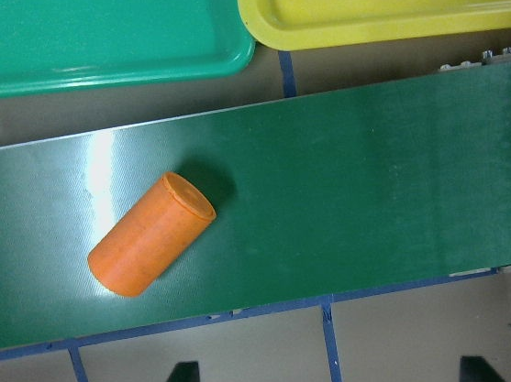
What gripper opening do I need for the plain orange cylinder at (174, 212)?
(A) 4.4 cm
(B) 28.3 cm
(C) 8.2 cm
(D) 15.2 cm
(A)
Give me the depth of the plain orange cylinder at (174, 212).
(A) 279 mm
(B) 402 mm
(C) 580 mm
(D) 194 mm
(A)
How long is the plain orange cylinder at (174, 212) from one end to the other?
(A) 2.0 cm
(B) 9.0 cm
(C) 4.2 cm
(B)
